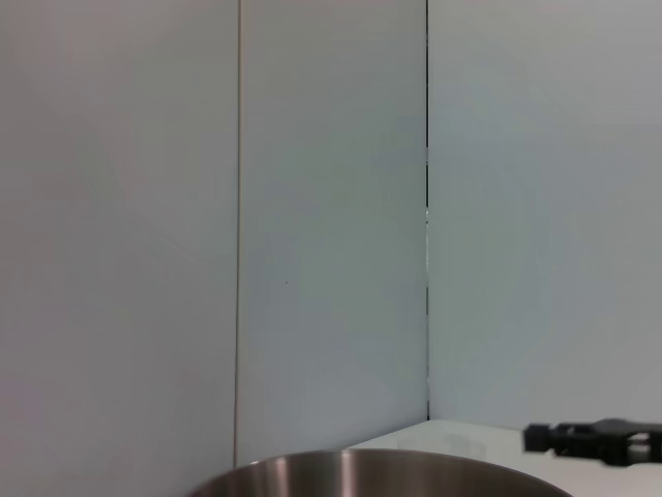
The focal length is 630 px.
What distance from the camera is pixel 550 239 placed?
2.819ft

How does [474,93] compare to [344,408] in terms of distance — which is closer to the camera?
[344,408]

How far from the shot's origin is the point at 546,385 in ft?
2.78

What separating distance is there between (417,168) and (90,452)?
63.3 centimetres

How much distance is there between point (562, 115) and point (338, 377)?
46.5cm

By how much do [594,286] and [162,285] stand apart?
21.53 inches

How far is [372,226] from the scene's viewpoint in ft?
2.85

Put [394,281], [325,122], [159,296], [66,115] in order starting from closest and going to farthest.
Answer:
[66,115] < [159,296] < [325,122] < [394,281]

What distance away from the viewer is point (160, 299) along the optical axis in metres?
0.59

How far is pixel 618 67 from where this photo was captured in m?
0.82

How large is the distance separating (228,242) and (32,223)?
20.6 centimetres

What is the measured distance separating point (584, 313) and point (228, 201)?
0.48 metres

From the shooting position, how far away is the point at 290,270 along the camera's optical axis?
0.73m

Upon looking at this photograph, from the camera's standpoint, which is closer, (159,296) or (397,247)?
(159,296)

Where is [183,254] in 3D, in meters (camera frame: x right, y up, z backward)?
(-0.136, -0.003, -0.612)

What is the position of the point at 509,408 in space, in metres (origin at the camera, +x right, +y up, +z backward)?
(0.256, -0.218, -0.878)

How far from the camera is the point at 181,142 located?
2.021ft

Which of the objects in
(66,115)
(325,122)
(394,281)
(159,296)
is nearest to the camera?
(66,115)

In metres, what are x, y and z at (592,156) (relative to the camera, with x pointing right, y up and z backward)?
(0.351, 0.124, -0.832)

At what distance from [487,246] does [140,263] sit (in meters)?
0.53

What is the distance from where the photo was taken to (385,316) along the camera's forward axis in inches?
34.80

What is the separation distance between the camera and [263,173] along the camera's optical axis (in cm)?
70.5

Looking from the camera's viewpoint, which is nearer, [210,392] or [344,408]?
[210,392]
